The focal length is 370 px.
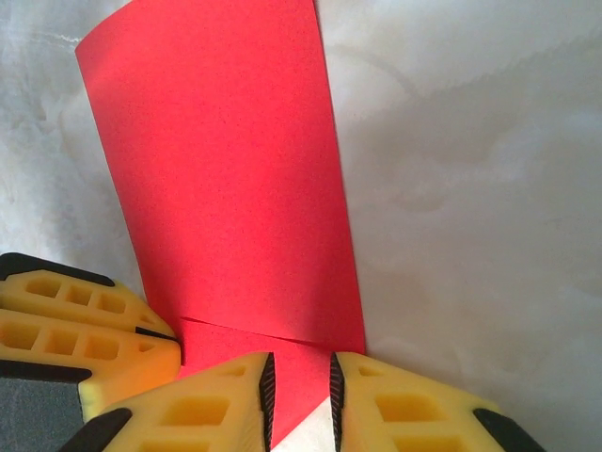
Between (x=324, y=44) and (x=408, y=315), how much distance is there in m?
0.062

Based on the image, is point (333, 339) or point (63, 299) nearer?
point (333, 339)

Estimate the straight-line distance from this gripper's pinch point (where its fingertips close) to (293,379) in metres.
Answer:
0.018

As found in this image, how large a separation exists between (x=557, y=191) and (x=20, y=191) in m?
0.263

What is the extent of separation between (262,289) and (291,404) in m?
0.037

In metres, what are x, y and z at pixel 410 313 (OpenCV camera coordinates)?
(0.024, 0.018, 0.082)

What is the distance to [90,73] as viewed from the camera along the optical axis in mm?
140

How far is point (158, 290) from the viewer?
0.145 m

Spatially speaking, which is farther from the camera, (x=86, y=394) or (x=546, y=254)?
(x=86, y=394)

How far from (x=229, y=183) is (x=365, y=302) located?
0.051 meters

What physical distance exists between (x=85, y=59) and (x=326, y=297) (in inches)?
5.14

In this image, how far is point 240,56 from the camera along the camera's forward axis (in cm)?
9.5

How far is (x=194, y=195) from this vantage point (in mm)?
118

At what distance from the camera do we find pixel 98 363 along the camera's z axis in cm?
11.4

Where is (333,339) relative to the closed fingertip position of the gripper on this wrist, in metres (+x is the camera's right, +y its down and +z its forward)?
(0.008, -0.007, 0.003)

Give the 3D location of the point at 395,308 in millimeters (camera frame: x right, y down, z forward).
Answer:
(21, 18, 84)

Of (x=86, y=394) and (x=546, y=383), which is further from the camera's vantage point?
(x=86, y=394)

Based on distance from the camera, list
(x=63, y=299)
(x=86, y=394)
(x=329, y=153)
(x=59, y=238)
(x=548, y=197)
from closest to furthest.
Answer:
1. (x=548, y=197)
2. (x=329, y=153)
3. (x=86, y=394)
4. (x=63, y=299)
5. (x=59, y=238)

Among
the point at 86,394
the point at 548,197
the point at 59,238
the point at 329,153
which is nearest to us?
the point at 548,197

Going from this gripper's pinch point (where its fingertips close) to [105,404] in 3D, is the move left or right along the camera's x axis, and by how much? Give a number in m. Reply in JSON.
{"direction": "left", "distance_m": 0.060}

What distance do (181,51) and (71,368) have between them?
0.324 feet

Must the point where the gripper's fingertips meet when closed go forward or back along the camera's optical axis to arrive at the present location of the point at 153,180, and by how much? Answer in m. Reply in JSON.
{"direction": "forward", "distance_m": 0.037}

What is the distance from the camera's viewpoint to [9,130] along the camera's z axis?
0.678 feet

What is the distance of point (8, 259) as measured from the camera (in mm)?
132

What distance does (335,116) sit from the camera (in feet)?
0.269

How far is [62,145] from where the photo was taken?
0.555 feet

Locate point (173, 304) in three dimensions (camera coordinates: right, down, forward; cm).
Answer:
(-4.9, 2.8, 14.0)
